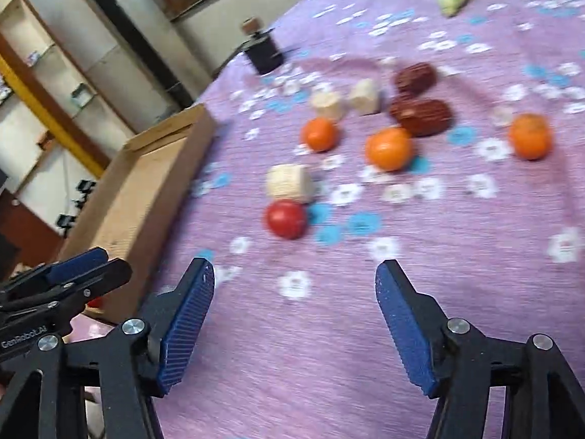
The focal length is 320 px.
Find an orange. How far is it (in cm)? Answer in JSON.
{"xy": [389, 150], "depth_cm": 21.8}
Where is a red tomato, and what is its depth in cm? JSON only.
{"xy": [284, 217], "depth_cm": 22.8}
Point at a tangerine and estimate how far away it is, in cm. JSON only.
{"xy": [319, 133], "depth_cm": 28.0}
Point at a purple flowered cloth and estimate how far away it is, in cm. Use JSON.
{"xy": [296, 394], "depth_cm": 15.5}
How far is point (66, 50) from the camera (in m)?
1.53
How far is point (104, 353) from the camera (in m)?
0.06
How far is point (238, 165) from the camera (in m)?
0.35
